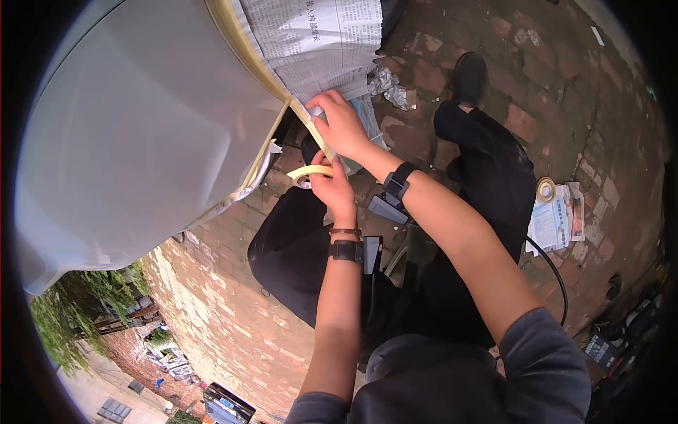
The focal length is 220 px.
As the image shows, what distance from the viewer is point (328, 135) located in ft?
1.152

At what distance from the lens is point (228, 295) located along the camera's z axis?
1497 millimetres

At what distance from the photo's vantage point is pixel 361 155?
1.126ft

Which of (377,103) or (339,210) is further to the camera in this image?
(377,103)

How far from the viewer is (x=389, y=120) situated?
71.9cm

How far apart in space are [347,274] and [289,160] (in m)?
0.648

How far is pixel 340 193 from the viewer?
1.318ft

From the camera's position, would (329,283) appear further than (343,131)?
Yes

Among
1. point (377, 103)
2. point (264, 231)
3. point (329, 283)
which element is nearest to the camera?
point (329, 283)

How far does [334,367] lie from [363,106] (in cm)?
49.4

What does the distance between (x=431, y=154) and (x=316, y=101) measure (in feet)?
1.693

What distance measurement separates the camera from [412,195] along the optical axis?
0.303 meters

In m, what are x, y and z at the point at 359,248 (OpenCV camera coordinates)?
(0.022, 0.065, 0.395)

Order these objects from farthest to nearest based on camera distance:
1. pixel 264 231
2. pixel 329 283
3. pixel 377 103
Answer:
pixel 377 103, pixel 264 231, pixel 329 283

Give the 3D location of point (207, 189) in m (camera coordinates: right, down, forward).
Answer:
(-0.230, -0.038, 0.305)

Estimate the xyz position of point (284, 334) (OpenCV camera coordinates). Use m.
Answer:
(-0.488, 0.935, 1.434)

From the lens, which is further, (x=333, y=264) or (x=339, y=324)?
(x=333, y=264)

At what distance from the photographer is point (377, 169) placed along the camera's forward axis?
335 millimetres

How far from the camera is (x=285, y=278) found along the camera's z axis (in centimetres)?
38.0

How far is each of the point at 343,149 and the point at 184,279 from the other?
2446 millimetres

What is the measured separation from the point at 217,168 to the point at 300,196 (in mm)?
343

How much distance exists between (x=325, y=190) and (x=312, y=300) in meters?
0.212

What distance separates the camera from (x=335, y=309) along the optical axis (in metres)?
0.344
